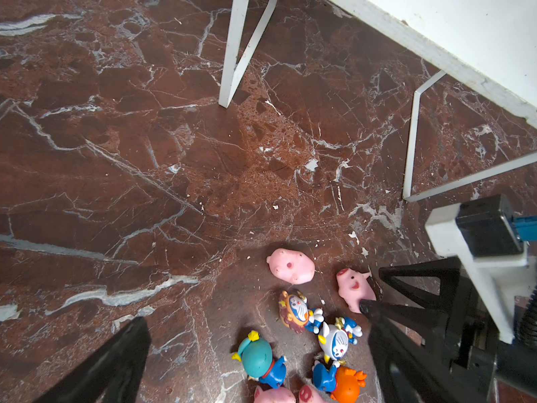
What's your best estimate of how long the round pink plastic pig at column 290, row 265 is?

49mm.

